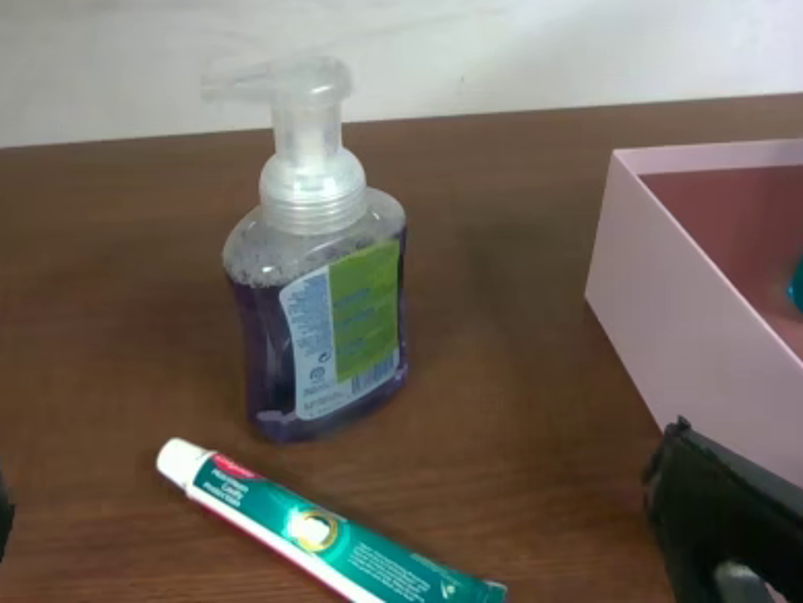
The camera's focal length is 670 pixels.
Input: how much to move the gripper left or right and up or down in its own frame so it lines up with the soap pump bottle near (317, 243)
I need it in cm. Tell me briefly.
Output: The gripper should go 0.6cm left and 4.4cm down.
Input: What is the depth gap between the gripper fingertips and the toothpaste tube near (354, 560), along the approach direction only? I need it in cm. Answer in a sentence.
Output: Depth-wise, along the approach, the toothpaste tube near (354, 560) lies in front of the fingers by 9.4cm.
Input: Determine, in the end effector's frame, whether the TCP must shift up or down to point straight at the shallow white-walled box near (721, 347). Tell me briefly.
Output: The gripper should go down.
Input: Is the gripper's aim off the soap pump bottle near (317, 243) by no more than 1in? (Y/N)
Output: N
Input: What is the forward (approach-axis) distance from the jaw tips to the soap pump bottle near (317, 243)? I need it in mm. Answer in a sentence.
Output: In the gripper's forward direction, the gap from the tips to the soap pump bottle near (317, 243) measures 157mm.
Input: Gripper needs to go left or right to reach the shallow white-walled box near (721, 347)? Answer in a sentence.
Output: To line up with the shallow white-walled box near (721, 347), the gripper must shift right.
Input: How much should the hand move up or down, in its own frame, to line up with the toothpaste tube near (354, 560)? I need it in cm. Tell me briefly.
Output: It's 14.0cm down in the gripper's frame.
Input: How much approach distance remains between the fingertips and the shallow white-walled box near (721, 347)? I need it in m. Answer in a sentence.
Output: The approach depth from the fingertips to the shallow white-walled box near (721, 347) is about 0.133m.
